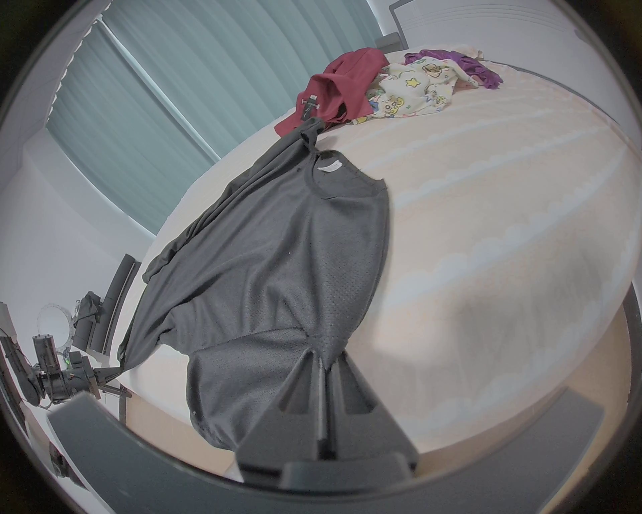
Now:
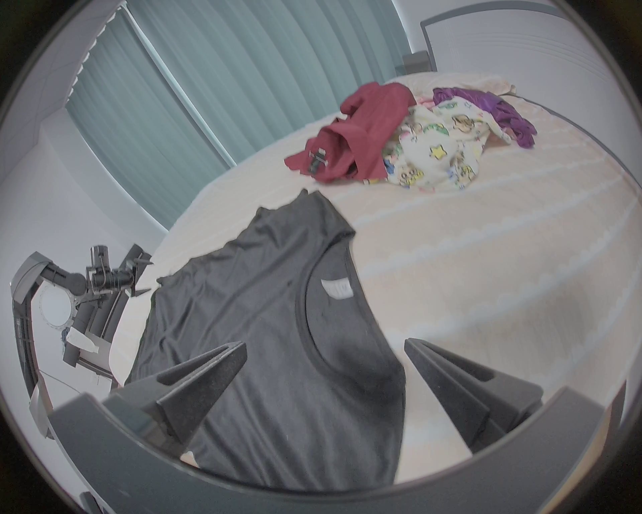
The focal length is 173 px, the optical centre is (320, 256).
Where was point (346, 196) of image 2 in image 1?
[339, 134]
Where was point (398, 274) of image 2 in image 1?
[399, 159]
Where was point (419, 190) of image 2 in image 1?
[403, 116]
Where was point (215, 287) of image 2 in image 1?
[217, 232]
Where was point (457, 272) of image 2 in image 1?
[450, 149]
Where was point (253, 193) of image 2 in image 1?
[246, 164]
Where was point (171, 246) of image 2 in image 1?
[165, 236]
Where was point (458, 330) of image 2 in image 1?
[467, 178]
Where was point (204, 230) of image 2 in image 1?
[199, 207]
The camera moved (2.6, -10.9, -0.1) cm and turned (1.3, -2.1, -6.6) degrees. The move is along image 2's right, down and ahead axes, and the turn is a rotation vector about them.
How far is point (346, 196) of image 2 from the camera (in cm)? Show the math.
Same point in image 1: (339, 134)
Lens distortion: too large to triangulate
Estimated depth ≈ 27.5 cm
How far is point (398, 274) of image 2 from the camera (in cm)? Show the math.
Same point in image 1: (399, 159)
Lens distortion: too large to triangulate
Estimated depth ≈ 16.3 cm
